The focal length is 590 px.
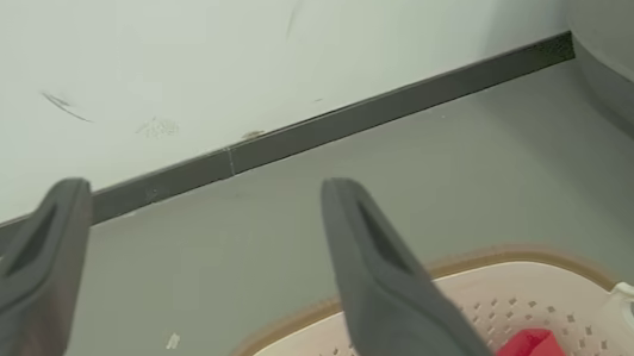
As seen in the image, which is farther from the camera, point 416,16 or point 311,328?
point 416,16

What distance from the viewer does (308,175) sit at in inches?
27.37

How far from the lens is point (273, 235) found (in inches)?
25.00

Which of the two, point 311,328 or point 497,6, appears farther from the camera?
point 497,6

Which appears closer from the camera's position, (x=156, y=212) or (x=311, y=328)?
(x=311, y=328)

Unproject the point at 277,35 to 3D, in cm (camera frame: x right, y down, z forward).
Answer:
(-4.2, -15.0, 60.6)

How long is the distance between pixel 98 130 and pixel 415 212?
347mm

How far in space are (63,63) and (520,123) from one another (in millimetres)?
523

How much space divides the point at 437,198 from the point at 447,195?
11 millimetres

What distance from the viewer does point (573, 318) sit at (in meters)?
0.435

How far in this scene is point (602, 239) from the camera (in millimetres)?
617

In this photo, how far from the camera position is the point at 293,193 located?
67.1 cm

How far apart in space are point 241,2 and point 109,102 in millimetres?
172

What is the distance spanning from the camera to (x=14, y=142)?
56.4 centimetres

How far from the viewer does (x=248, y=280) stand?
0.596m

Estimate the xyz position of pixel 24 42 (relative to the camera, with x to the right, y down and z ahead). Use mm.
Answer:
(-269, -124, 495)

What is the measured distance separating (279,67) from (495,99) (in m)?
0.287

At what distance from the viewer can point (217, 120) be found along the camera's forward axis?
654mm

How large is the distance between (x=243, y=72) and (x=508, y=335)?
0.350m

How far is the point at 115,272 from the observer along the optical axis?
23.99 inches

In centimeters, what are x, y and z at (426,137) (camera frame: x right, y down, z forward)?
(12.6, -4.9, 72.3)
